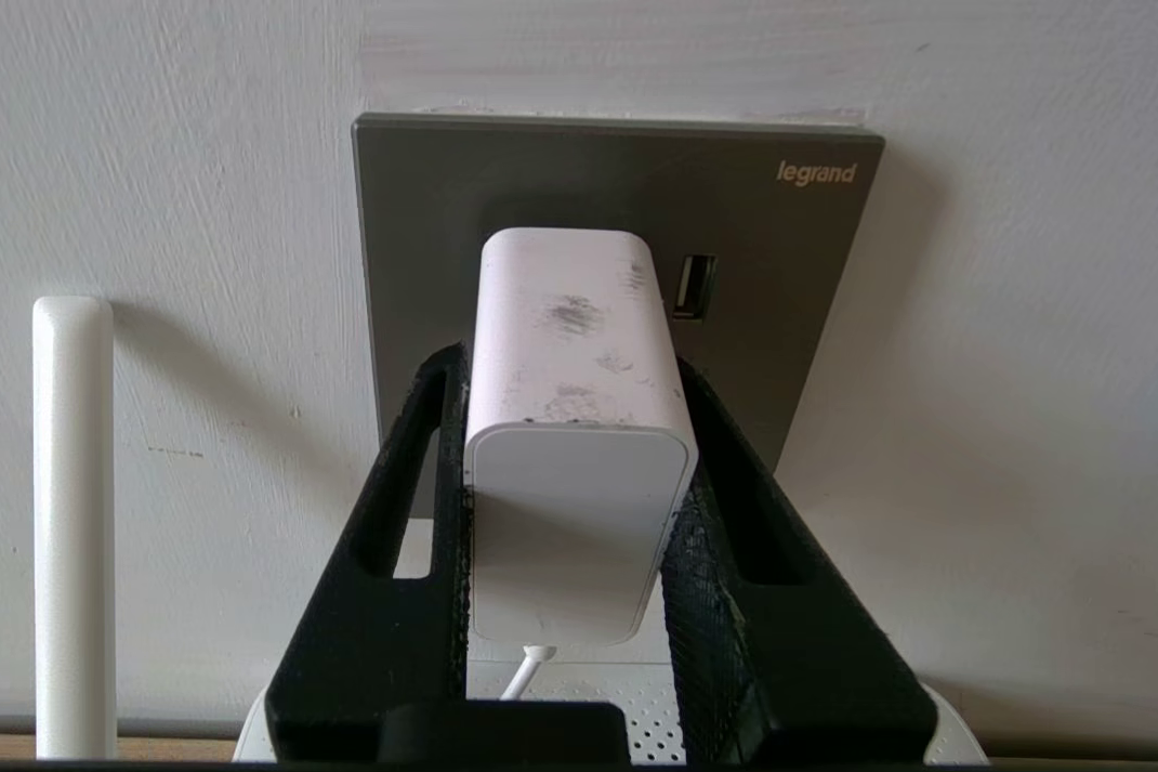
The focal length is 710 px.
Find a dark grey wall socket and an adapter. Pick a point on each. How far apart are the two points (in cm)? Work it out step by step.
Dark grey wall socket: at (776, 302), depth ≈ 13.1 cm
Adapter: at (576, 432), depth ≈ 9.0 cm
Gap across the image ≈ 4.8 cm
Depth gap = 13.1 − 9.0 = 4.1 cm
Total distance = √(gap across the image² + depth gap²) = √(4.8² + 4.1²) = 6.3 cm
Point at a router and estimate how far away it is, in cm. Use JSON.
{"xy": [650, 717], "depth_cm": 20.2}
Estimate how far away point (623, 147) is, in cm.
11.5
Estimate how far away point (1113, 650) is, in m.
0.20
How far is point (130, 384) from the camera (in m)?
0.15
